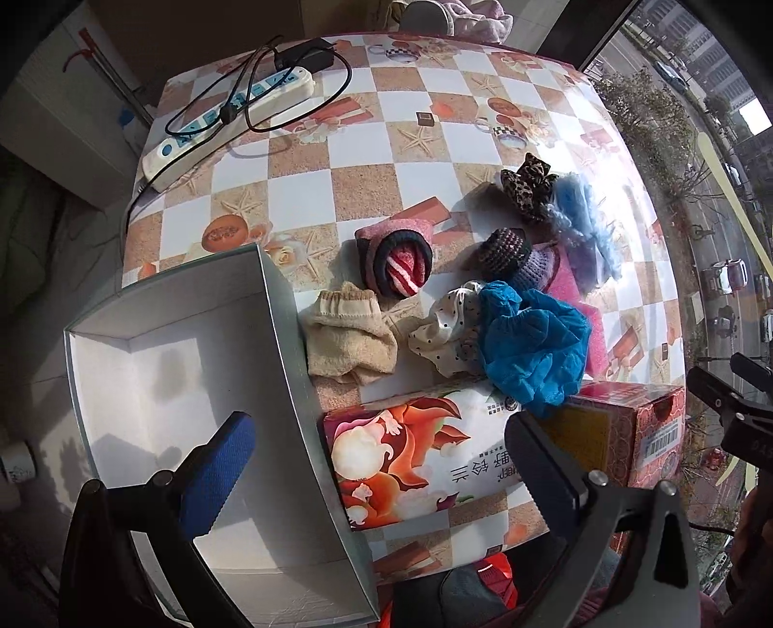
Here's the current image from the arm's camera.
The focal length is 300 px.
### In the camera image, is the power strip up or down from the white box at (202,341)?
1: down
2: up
2

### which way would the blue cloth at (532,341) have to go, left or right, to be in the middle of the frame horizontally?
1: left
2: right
1

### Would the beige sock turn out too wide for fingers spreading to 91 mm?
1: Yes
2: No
2

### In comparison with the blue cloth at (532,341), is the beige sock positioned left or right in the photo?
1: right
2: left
2

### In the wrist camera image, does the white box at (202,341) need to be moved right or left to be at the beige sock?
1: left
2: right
2

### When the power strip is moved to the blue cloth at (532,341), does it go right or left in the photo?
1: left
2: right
2

